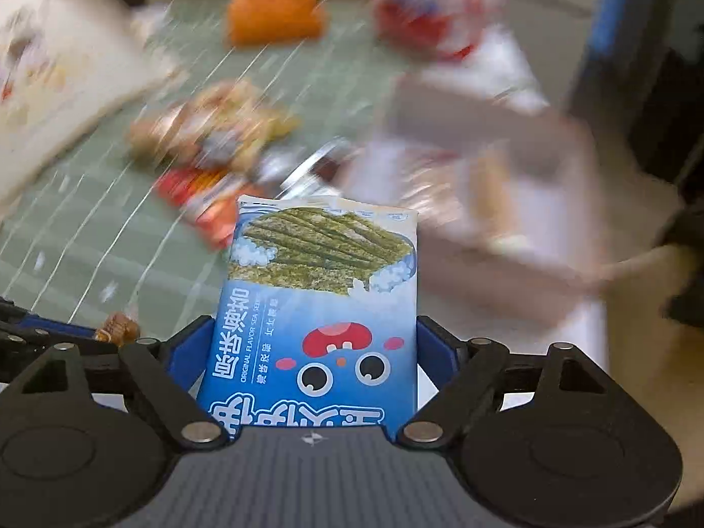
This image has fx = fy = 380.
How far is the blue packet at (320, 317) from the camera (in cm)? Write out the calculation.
Physical size ≈ 6.0 cm
Opposite edges: (216, 316), (415, 318)
Apparent size = sqrt((415 - 216)^2 + (318 - 316)^2) = 199 px
Depth = focal length * physical size / apparent size = 380 * 6.0 / 199 = 11.5 cm
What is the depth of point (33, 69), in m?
0.340
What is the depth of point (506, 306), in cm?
24.6
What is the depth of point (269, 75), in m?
0.479
